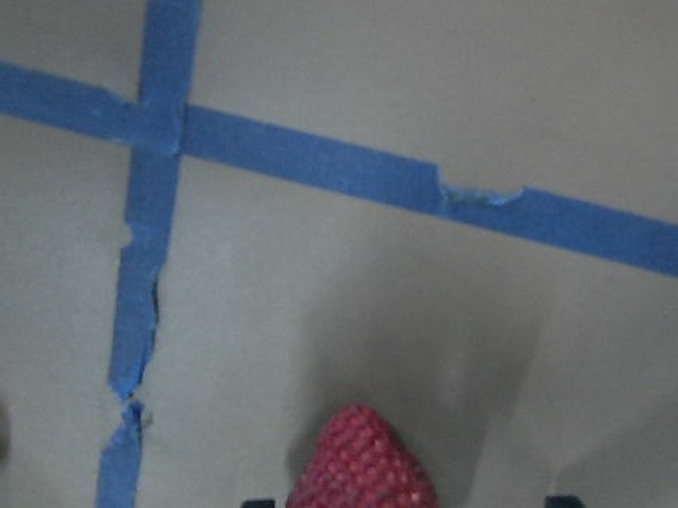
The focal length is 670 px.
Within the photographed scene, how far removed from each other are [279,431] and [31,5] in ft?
0.32

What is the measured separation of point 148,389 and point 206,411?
0.046 feet

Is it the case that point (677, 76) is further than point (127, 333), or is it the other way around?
point (127, 333)

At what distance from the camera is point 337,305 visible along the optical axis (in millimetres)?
139

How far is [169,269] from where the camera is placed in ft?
0.46

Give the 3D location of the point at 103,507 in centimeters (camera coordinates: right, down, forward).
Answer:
(-5.8, 6.2, 16.4)

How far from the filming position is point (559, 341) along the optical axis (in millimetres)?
135

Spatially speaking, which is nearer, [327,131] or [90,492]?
[327,131]

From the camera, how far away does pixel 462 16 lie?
11.9cm

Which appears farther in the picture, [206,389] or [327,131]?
[206,389]

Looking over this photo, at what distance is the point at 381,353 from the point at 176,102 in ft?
0.21

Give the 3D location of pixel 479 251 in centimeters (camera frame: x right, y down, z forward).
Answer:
(2.8, 0.0, 13.1)

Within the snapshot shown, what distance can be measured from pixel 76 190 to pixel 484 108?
0.268 feet

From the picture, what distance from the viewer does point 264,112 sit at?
5.06 inches

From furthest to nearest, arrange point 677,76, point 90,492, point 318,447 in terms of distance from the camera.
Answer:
point 90,492 > point 318,447 > point 677,76

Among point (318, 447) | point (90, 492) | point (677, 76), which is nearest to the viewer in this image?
point (677, 76)

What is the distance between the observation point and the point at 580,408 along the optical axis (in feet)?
0.46

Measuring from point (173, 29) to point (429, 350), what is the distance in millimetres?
79

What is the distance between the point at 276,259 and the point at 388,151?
31 millimetres

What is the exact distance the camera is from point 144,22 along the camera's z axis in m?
0.13

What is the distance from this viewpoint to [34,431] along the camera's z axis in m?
0.16

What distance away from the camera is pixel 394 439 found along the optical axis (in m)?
0.14

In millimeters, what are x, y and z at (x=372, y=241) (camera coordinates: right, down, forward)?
(7, -2, 134)
